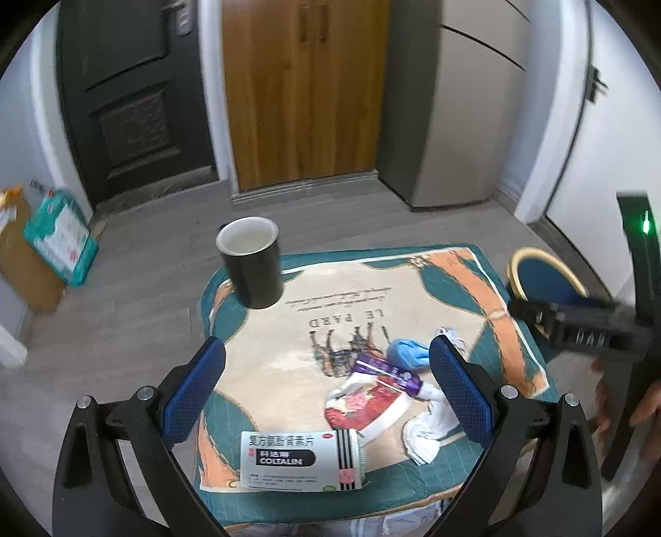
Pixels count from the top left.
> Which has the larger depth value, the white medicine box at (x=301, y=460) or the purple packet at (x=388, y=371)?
The purple packet
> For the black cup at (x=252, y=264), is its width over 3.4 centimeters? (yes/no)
Yes
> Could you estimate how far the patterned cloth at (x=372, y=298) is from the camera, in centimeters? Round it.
40 centimeters
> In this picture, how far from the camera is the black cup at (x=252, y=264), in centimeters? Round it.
31 centimeters
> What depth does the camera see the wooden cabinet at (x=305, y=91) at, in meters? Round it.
0.71 meters
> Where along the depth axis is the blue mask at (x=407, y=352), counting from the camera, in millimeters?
274 millimeters
